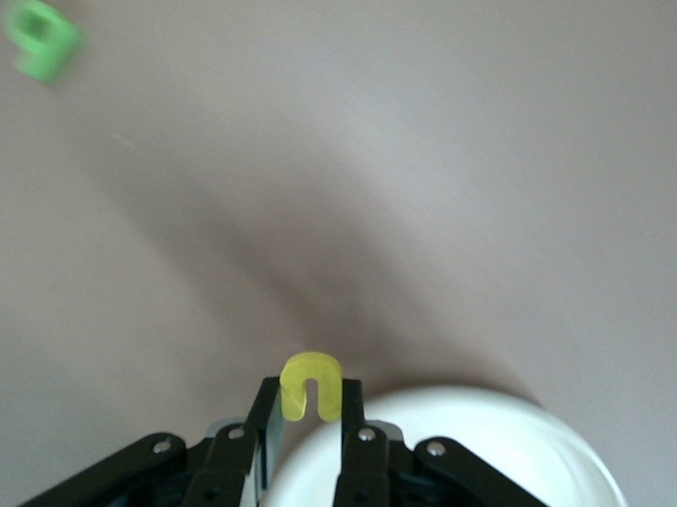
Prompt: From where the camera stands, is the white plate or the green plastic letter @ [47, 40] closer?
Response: The green plastic letter is closer to the camera.

